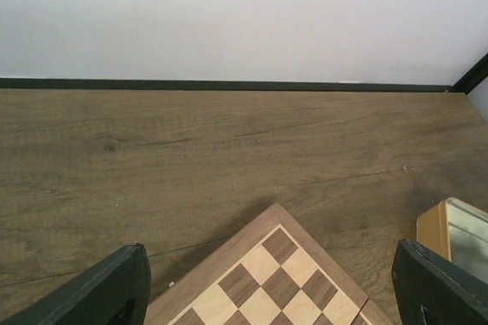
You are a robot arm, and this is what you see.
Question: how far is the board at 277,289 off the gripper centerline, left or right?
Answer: 0.6 centimeters right

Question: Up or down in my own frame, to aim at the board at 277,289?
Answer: down

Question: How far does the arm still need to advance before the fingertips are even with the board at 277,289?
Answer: 16.5 centimeters

